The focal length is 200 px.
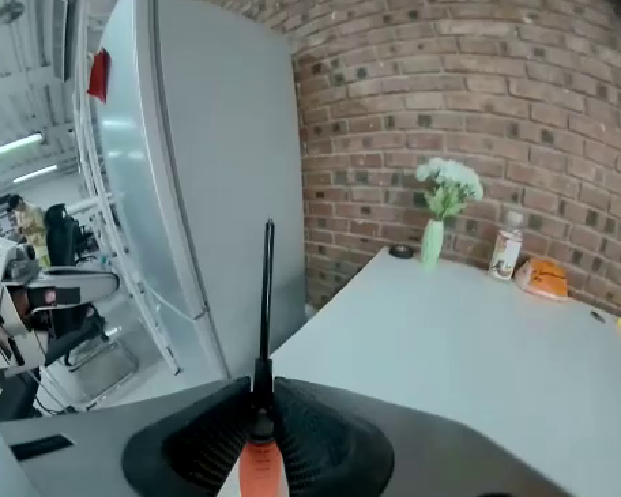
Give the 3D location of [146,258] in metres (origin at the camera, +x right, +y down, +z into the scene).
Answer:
(-0.486, 0.014, 0.496)

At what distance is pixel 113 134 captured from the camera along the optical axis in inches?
14.60

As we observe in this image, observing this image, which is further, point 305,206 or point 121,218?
point 305,206

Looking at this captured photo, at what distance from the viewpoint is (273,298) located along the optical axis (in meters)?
0.723

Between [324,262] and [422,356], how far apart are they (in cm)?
64.5

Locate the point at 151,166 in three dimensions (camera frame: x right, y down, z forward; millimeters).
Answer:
(-287, -167, 310)

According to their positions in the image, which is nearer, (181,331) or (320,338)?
(320,338)

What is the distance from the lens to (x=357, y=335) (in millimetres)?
330

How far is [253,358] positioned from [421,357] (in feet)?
1.949

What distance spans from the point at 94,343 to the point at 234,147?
6.236 ft

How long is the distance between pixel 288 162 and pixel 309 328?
55.7 centimetres

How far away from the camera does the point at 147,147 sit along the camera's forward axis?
29.7 cm

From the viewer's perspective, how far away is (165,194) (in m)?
0.341

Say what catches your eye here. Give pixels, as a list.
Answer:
- screwdriver (260, 471)

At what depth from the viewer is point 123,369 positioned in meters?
0.836

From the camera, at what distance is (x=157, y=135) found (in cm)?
30.7

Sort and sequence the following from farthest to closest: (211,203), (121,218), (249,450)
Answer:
(121,218)
(211,203)
(249,450)

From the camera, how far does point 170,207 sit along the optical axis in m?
0.355
